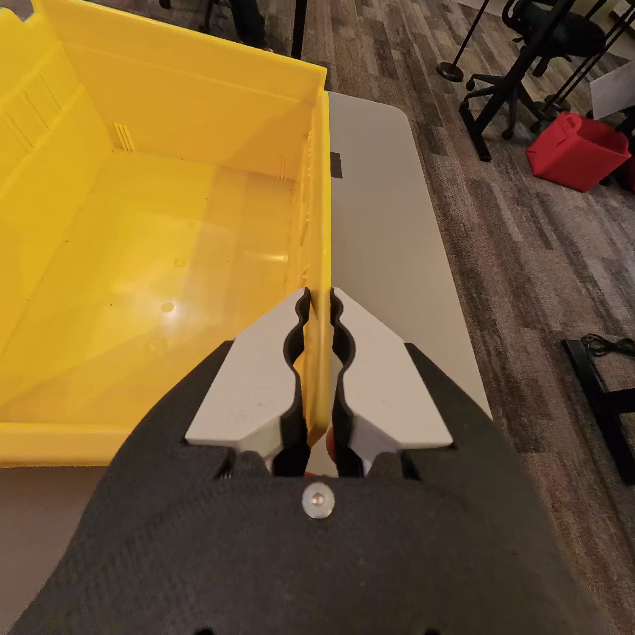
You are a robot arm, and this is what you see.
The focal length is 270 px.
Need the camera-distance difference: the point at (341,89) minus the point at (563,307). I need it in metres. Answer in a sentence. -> The point at (341,89) is more remote from the camera than the point at (563,307) by 0.45 metres.
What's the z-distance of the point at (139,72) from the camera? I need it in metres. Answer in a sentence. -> The camera is separated from the point at (139,72) by 0.22 metres.
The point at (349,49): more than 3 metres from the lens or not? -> No
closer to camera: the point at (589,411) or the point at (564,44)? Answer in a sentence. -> Of the two, the point at (589,411) and the point at (564,44), the one nearest the camera is the point at (589,411).
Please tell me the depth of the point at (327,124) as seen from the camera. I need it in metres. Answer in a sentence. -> The point at (327,124) is at a depth of 0.19 metres.
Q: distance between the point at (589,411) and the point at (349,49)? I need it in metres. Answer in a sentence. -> The actual distance between the point at (589,411) and the point at (349,49) is close to 2.77 metres.
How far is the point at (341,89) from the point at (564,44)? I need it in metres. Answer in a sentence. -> In the real scene, the point at (341,89) and the point at (564,44) are separated by 1.29 metres, point to point.
